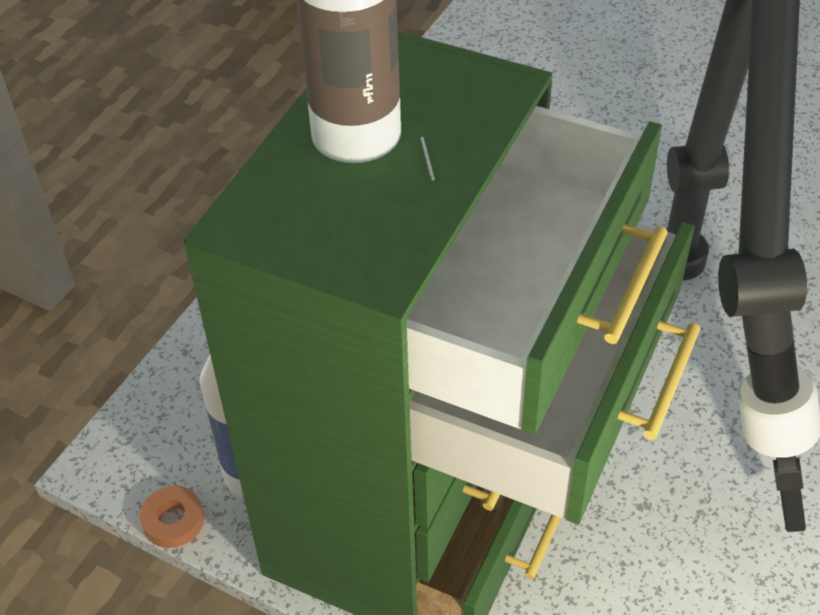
How far is the spot at pixel <702, 393> from where the picture was taken? Give it in m. Leave out the unit. 1.50
I need to know: is the spot at pixel <206, 545> nearer the camera than the spot at pixel <791, 106> is? Write 1 for yes and 0 for no. 0
How far apart are the spot at pixel <712, 59> and the spot at pixel <791, 106> in real space, point to point? Give it in m. Leave out the unit. 0.26
distance the spot at pixel <206, 545> and the spot at pixel <702, 393>
Give it in m. Leave out the unit. 0.63
Give me the range from the camera to the spot at pixel <199, 435>. Give it in m. Leave out the unit. 1.48
